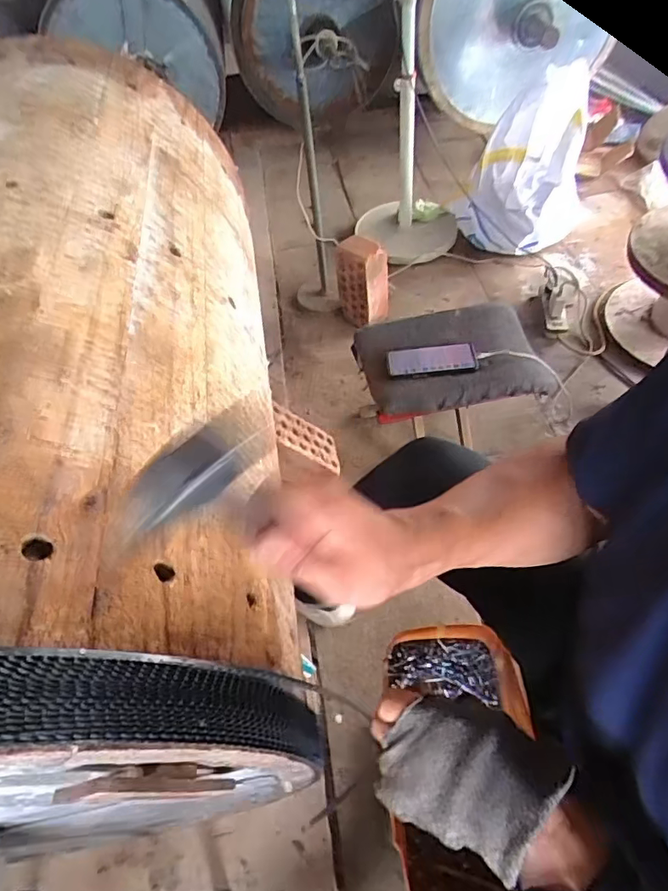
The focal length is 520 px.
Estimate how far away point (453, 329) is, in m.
0.951
